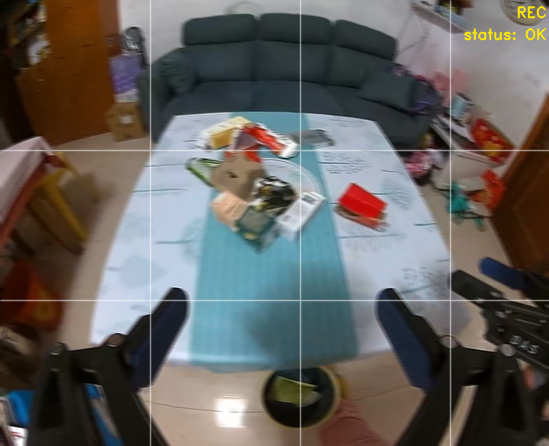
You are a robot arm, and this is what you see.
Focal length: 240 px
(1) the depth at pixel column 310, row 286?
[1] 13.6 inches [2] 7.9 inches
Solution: 1
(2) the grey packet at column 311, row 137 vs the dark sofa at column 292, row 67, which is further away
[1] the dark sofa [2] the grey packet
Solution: 1
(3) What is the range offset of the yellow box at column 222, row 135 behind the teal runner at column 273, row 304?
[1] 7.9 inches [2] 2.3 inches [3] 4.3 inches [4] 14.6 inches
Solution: 1
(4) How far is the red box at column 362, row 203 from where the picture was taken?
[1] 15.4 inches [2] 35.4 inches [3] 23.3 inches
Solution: 1
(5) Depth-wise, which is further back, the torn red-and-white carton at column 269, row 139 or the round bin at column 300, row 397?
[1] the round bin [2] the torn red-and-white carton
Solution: 1
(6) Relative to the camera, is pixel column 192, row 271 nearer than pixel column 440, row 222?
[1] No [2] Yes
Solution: 2
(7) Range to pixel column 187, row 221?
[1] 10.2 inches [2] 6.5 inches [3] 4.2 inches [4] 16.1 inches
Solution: 4
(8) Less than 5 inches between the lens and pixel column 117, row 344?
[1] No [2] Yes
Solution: 2
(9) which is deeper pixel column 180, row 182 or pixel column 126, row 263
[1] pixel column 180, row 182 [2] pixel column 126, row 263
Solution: 1
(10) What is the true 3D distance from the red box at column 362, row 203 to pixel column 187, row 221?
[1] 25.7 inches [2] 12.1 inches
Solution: 2
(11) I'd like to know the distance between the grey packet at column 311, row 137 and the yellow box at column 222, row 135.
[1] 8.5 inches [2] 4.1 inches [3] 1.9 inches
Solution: 1
